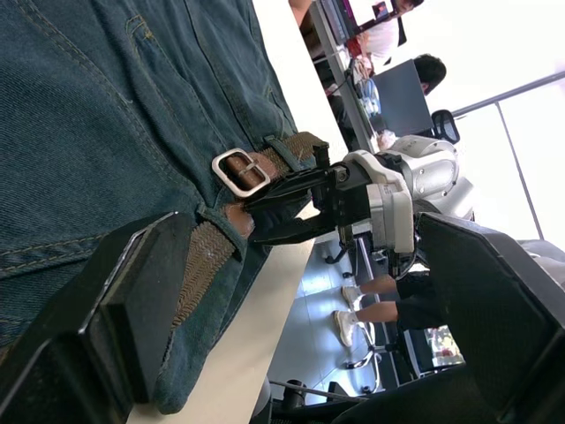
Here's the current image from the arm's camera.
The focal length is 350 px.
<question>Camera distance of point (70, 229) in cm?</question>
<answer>15.1 cm</answer>
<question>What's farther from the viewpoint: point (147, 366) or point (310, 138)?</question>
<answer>point (310, 138)</answer>
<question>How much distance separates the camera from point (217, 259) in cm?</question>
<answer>22.1 cm</answer>
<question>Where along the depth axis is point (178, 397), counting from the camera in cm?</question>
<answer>17.1 cm</answer>
